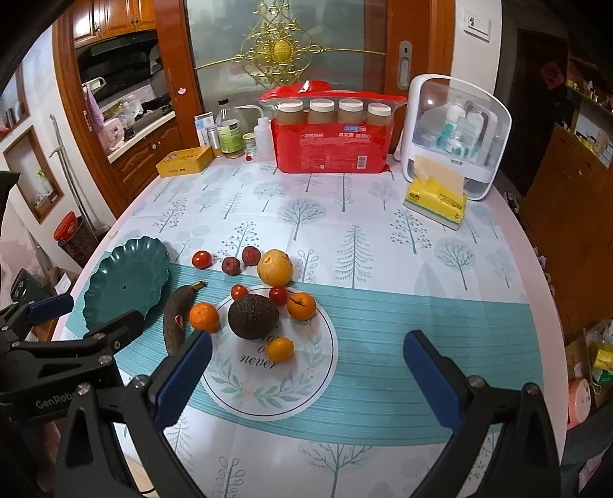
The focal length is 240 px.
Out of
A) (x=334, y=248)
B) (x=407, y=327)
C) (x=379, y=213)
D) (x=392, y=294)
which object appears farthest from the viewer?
(x=379, y=213)

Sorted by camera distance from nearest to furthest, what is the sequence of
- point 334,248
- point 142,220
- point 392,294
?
point 392,294, point 334,248, point 142,220

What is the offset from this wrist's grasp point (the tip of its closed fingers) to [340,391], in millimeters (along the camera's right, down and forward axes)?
(40, 125, 134)

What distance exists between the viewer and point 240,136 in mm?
619

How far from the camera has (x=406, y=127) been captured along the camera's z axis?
44.9 centimetres

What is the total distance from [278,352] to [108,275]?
42.2 centimetres

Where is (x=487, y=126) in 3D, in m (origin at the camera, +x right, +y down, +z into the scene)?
(0.425, -0.324, 0.357)

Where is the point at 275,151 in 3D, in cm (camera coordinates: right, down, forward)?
(-7.9, -28.0, 53.5)

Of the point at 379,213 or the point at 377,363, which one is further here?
the point at 379,213

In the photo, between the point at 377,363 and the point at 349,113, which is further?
the point at 349,113

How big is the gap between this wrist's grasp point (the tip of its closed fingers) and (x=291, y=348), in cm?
17.1

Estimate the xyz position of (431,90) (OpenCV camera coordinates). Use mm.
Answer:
(281, -393, 365)

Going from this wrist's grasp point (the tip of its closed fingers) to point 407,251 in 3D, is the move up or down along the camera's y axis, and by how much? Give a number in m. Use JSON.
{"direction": "up", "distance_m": 0.058}

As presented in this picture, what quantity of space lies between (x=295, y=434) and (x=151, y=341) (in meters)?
0.263

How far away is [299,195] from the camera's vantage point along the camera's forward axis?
51.2 centimetres

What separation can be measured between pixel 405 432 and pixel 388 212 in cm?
41.1

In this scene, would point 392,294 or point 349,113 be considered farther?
point 349,113

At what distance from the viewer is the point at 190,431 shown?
224mm

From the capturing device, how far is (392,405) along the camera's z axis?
0.803 ft

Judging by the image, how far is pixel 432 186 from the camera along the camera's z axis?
0.421 m

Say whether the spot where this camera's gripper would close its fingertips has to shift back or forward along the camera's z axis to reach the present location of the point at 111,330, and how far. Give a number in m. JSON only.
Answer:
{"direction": "back", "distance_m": 0.037}

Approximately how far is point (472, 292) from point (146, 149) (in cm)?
187.3

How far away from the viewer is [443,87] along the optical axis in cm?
37.3

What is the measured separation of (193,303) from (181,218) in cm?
24.4

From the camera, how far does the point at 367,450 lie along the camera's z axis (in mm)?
211

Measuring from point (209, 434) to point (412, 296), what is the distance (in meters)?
0.359

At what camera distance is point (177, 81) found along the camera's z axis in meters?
0.523
